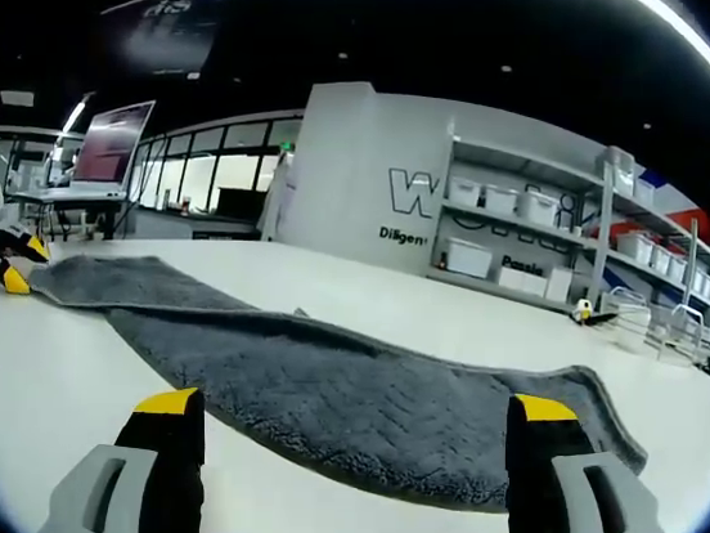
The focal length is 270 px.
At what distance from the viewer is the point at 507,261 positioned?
2.417 m

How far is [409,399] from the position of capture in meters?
0.191

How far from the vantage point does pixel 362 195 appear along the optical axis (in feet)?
9.261

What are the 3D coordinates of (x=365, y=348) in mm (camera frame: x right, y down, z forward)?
(12, 85, 274)

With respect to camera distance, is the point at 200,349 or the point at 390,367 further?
the point at 390,367

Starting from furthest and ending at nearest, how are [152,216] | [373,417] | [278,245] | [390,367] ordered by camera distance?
[152,216]
[278,245]
[390,367]
[373,417]

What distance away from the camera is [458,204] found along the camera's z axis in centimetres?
206.7

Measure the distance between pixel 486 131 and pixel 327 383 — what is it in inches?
119.80

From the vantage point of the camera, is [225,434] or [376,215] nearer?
[225,434]

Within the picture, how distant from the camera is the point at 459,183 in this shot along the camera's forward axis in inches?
82.72

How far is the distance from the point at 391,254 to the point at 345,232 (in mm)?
544

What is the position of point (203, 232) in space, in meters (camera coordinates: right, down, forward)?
(-1.365, -0.316, 2.189)

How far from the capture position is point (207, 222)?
7.232 ft

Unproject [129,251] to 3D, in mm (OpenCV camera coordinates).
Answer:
(-501, -37, 452)

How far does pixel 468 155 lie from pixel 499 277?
114.7cm

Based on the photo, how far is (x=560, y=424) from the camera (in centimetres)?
6.2

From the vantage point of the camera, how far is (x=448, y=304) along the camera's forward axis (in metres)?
0.614

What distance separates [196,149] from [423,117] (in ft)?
13.501

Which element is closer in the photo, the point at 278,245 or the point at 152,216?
the point at 278,245

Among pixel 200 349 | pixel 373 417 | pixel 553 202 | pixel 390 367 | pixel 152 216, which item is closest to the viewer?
pixel 373 417

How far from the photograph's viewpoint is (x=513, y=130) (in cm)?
229.8

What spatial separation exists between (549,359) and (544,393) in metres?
0.156

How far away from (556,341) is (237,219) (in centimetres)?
287.7
